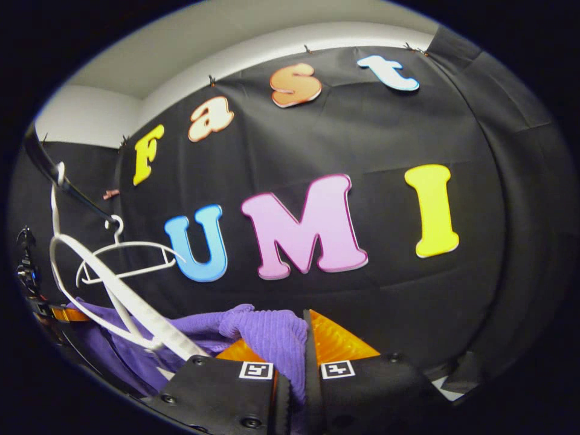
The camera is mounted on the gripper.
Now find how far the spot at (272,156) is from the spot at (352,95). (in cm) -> Roughly 36.7 cm.
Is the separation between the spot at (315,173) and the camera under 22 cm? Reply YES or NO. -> NO
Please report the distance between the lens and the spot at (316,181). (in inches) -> 20.1 in from the camera.
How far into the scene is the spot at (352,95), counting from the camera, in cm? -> Somewhere near 49.2 cm.
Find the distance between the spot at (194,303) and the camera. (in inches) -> Estimated at 26.2 in.
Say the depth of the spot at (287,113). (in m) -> The camera is 0.553 m from the spot at (287,113).
